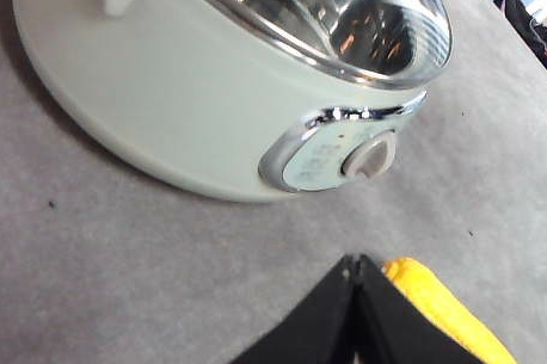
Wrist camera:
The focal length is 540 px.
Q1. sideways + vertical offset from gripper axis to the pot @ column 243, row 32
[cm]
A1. Left: 5cm, then up: 4cm

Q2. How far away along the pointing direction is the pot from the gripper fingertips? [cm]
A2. ~13cm

